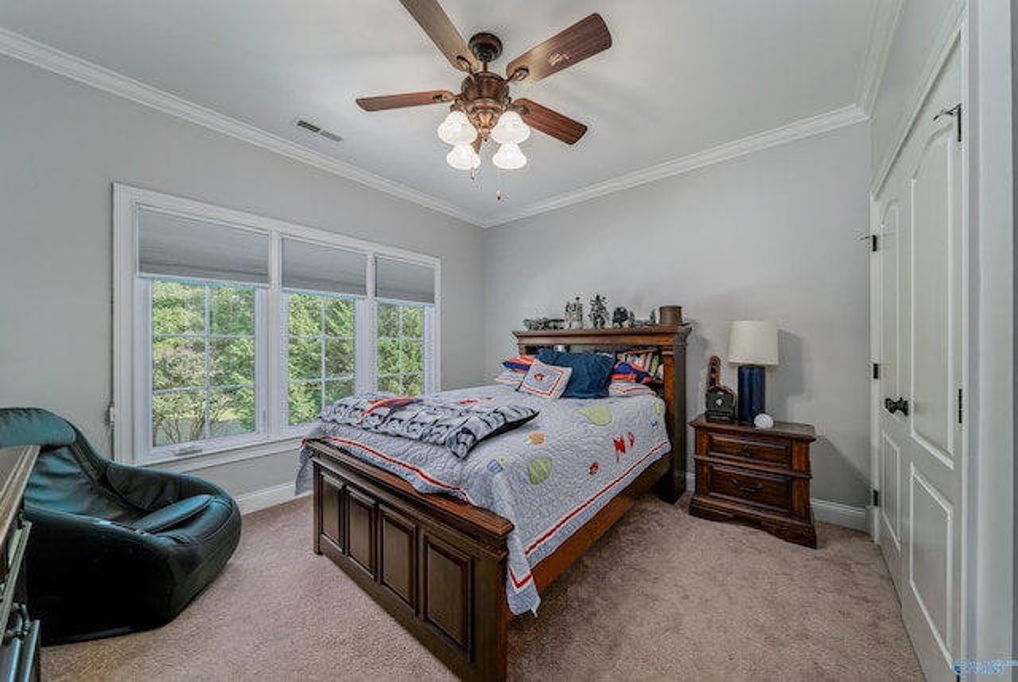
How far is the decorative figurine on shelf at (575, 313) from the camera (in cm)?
358.0
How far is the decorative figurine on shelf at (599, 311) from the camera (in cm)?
343.2
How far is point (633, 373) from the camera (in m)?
3.010
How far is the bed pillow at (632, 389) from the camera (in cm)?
285.9
